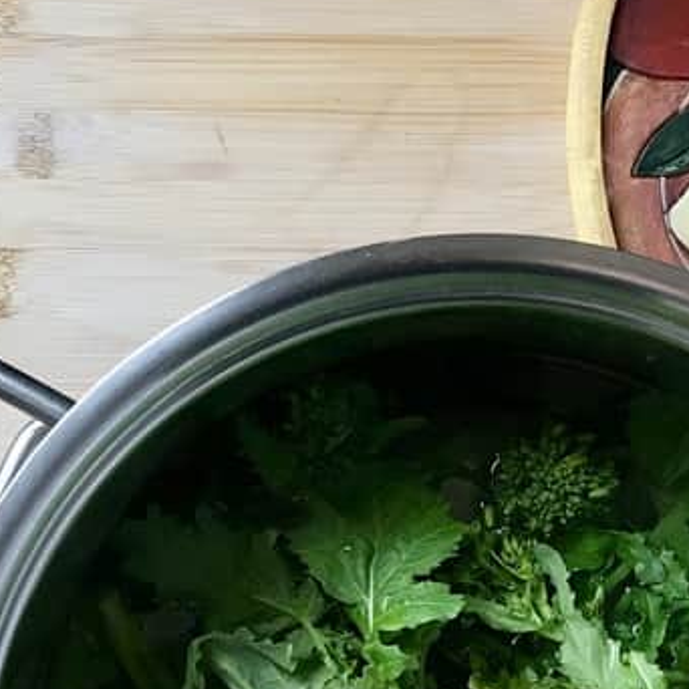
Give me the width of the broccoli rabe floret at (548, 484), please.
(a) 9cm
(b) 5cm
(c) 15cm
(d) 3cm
d

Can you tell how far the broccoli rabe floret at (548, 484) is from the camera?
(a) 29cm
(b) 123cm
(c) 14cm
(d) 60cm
d

